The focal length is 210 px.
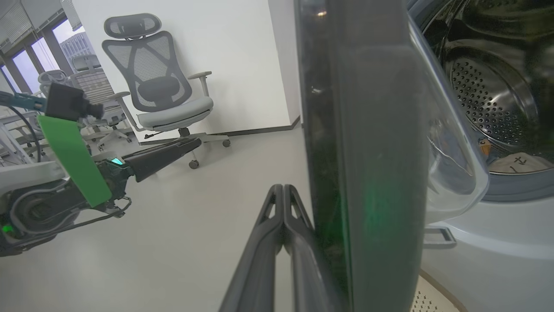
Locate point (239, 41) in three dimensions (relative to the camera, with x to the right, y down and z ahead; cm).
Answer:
(-26.6, -82.2, 154.2)

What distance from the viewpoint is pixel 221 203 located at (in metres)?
0.972

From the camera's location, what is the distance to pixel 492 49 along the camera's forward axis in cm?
45.3

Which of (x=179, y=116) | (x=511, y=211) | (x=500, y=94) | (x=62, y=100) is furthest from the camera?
(x=179, y=116)

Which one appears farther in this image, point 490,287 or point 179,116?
point 179,116

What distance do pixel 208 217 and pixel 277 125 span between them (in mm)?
1081

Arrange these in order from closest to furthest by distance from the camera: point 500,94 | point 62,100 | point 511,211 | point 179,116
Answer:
point 62,100
point 511,211
point 500,94
point 179,116

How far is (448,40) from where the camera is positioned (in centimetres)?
49.8

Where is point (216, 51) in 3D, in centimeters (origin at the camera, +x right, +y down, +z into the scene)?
(-46.1, -78.1, 161.4)

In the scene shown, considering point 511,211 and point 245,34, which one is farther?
point 245,34

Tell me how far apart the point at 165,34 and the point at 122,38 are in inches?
11.29

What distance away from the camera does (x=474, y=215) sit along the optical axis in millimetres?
329

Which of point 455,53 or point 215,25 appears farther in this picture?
point 215,25

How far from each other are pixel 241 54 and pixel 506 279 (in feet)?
5.593

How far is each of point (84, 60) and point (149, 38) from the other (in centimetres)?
150.6

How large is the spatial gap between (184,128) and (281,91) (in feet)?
2.675

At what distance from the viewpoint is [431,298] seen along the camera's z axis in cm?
36.7

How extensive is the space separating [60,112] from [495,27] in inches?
29.76

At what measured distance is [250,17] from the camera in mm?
1452

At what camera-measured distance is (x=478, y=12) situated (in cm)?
43.6

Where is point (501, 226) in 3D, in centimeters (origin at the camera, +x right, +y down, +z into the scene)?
(33.0, 10.7, 29.5)

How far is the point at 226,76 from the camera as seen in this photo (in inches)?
66.81

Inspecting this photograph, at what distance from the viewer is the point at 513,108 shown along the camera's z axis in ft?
1.506
